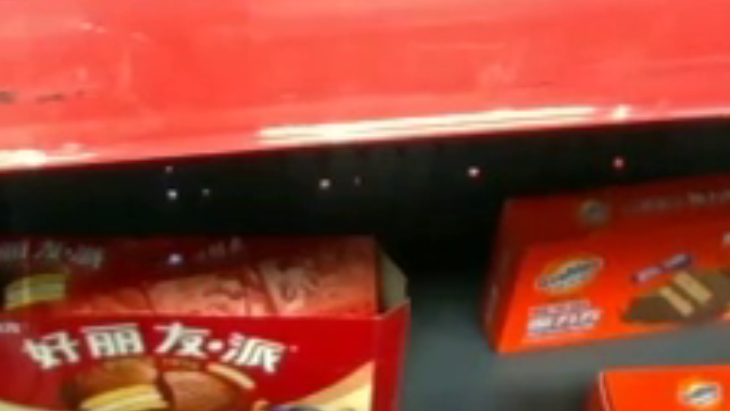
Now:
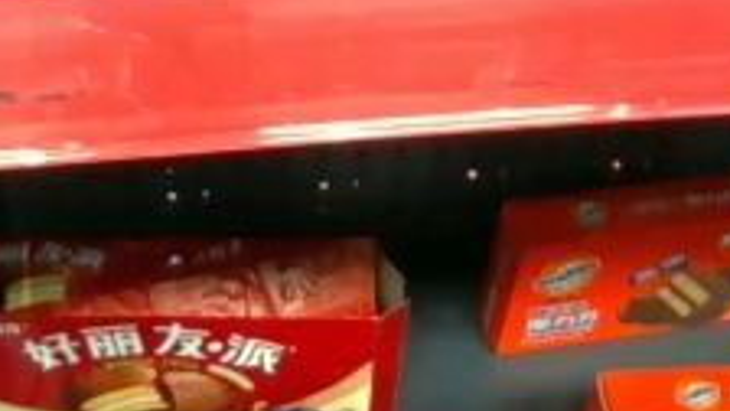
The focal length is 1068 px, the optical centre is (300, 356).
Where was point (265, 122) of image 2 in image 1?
[266, 123]
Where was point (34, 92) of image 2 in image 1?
[33, 93]
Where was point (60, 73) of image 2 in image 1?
[59, 73]
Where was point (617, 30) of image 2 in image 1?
[619, 31]
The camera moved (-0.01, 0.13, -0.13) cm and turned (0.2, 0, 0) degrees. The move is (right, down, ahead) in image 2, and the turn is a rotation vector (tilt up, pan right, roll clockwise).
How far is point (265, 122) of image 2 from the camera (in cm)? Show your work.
Same point in image 1: (266, 123)
Lens distortion: small
With the camera's turn undone = (266, 123) rotated by (-0.2, 0, 0) degrees = (266, 127)
Shift in y = 127 - 122 = 5 px, too small to triangulate
Depth by eye ≈ 26.0 cm
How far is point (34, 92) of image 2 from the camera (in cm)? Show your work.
Same point in image 1: (33, 93)
Lens distortion: small
With the camera's turn undone = (33, 93) rotated by (-0.2, 0, 0) degrees = (33, 97)
Shift in y = 97 - 92 = 5 px, too small to triangulate
Depth by eye ≈ 24.6 cm
